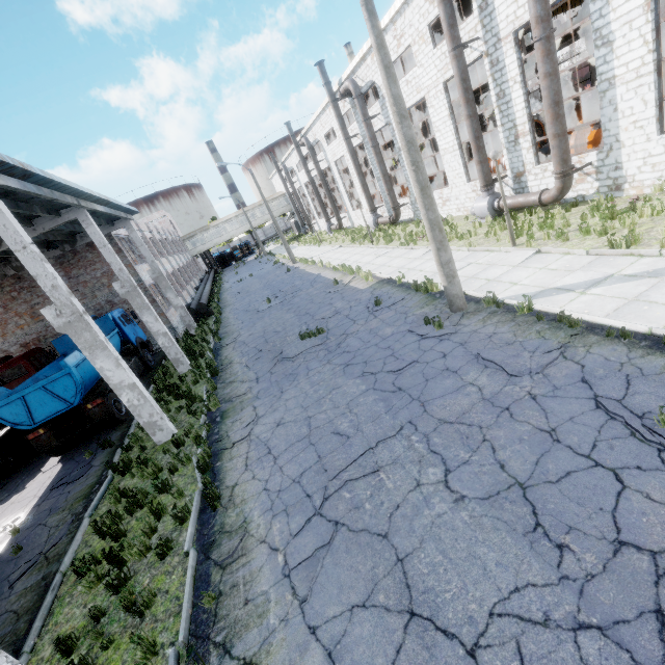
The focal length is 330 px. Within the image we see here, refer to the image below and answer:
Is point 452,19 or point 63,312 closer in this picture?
point 63,312

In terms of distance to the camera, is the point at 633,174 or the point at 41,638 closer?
the point at 41,638

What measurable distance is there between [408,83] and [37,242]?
73.0 ft

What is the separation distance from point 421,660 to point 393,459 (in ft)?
8.95

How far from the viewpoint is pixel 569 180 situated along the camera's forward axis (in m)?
12.8

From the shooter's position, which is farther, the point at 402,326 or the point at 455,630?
the point at 402,326

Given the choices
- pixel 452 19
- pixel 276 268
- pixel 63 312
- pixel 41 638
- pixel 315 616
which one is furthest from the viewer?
pixel 276 268

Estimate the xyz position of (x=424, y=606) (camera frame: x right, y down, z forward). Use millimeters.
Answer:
(1063, 3165, 3844)

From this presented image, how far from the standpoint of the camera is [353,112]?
2597cm

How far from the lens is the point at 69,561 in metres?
7.05

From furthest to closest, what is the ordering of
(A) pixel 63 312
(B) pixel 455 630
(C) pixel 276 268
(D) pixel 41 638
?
(C) pixel 276 268 > (A) pixel 63 312 > (D) pixel 41 638 > (B) pixel 455 630

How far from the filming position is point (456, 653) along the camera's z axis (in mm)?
3387

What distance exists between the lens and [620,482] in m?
4.12

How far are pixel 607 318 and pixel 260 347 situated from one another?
11612mm

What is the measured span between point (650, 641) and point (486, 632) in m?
1.37

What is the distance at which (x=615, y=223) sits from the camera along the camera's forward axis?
34.8 ft

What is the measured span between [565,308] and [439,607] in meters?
6.89

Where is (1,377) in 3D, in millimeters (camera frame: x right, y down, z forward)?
(-20000, 2731, 20094)

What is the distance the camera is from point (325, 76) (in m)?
25.1

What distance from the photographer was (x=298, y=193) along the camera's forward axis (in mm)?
50750

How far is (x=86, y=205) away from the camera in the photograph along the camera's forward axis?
12.9 meters

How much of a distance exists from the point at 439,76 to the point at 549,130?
7.85 metres

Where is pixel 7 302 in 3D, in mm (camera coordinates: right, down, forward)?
(-18845, -1719, 19297)
